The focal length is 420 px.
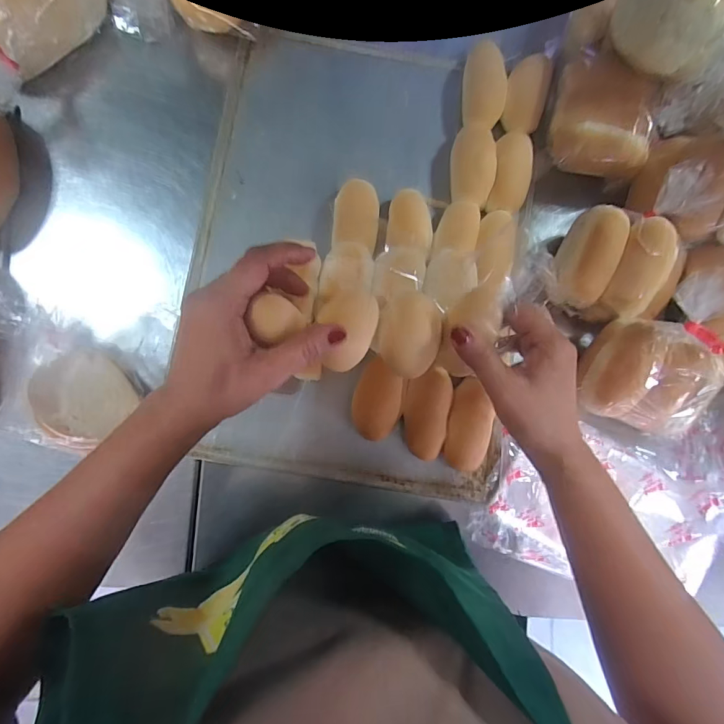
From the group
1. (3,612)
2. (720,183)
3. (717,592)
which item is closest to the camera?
(3,612)

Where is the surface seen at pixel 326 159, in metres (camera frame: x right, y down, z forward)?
(-0.037, -0.208, 0.435)

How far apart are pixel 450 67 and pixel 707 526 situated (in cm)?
50.4

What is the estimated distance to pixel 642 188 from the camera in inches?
16.03

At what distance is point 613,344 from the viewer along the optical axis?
0.366 m

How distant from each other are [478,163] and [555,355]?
223 mm

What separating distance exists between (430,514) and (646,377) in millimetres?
223

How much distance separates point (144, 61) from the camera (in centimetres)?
44.5

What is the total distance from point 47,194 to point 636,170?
576mm

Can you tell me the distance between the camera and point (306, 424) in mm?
413

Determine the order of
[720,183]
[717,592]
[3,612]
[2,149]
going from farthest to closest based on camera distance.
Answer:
[717,592], [2,149], [720,183], [3,612]

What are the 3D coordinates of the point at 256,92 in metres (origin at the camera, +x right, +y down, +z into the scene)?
(-0.108, -0.278, 0.436)

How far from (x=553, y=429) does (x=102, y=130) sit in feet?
1.675

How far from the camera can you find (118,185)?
0.427 m

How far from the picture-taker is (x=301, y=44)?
43.9 cm

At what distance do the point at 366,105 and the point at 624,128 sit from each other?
0.808 ft

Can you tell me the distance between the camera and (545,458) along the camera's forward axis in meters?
0.292

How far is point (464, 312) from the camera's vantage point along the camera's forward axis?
29.8 centimetres

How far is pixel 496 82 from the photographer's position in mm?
426

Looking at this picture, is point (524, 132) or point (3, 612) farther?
point (524, 132)

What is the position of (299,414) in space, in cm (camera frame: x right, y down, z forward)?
(-6.1, 5.1, 41.5)

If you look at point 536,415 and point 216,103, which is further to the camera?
point 216,103

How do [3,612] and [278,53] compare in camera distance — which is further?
[278,53]
